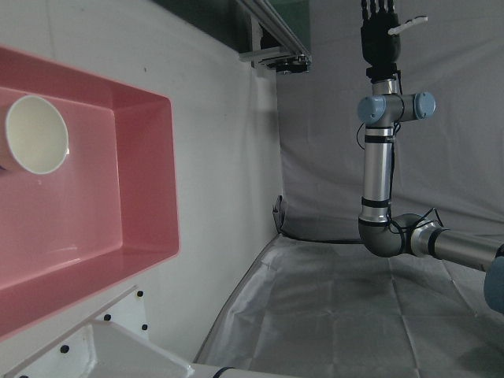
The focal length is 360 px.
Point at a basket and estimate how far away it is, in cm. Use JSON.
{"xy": [149, 180], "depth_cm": 57.1}
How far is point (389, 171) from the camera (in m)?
1.042
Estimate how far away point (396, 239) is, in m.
1.076
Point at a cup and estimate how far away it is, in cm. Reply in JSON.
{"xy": [35, 146], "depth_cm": 37.8}
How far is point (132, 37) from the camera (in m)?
0.635
